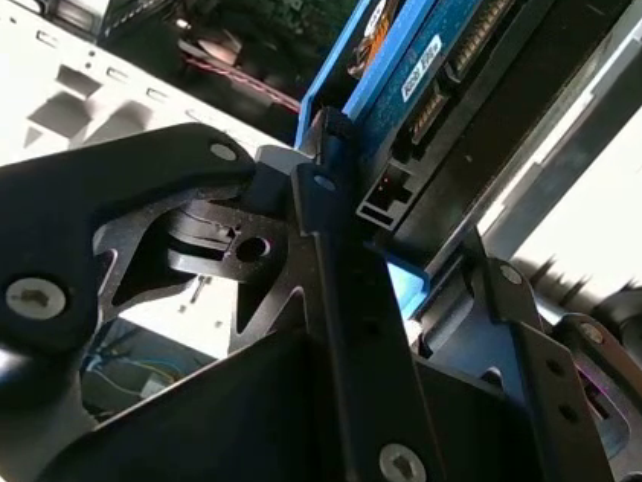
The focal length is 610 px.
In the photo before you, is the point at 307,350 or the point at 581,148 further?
the point at 581,148

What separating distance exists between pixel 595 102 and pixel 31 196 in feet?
0.926

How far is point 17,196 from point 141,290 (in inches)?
1.42

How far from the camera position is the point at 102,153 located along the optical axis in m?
0.095

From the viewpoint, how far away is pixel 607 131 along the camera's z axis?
0.978 feet

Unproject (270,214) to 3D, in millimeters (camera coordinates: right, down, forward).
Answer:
(-9, -5, 114)

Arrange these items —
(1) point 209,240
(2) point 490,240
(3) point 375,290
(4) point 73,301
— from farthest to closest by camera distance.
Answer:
(2) point 490,240 > (1) point 209,240 > (3) point 375,290 > (4) point 73,301

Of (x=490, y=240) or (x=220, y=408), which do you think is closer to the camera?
(x=220, y=408)

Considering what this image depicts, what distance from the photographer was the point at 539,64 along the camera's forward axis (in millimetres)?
104

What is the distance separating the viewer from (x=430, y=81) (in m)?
0.112

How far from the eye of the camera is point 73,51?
307 mm

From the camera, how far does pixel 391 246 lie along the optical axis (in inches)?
5.03

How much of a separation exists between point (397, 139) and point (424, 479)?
0.069m

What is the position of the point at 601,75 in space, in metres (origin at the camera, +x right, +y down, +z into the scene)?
(0.139, -0.082, 0.288)

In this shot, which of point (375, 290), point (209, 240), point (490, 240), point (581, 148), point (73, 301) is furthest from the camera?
point (490, 240)

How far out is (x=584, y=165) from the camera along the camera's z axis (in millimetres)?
309

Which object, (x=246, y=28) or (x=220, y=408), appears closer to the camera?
(x=220, y=408)

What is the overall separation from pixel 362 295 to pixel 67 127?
18.23 inches

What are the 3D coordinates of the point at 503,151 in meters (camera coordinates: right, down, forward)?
(0.035, -0.017, 0.114)

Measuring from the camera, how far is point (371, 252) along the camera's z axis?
0.329 ft

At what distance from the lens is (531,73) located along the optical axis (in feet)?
0.345

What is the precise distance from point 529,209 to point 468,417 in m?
0.263
